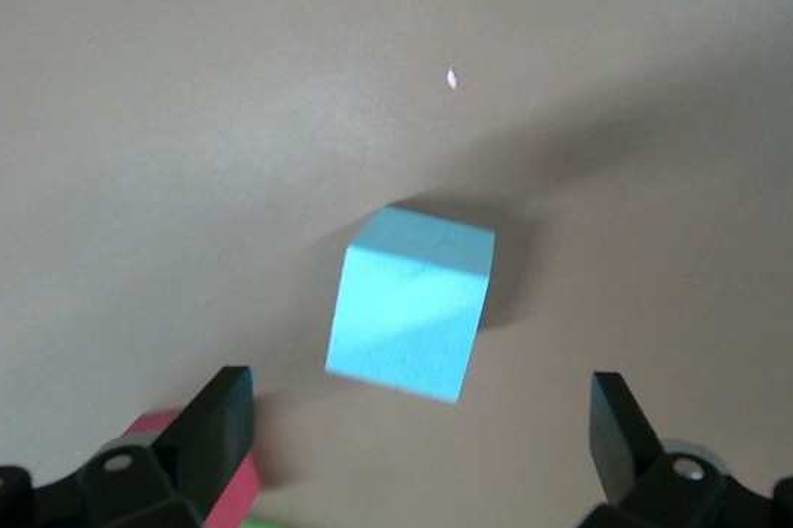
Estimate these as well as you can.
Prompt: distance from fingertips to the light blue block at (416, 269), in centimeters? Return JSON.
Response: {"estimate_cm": 7.6}

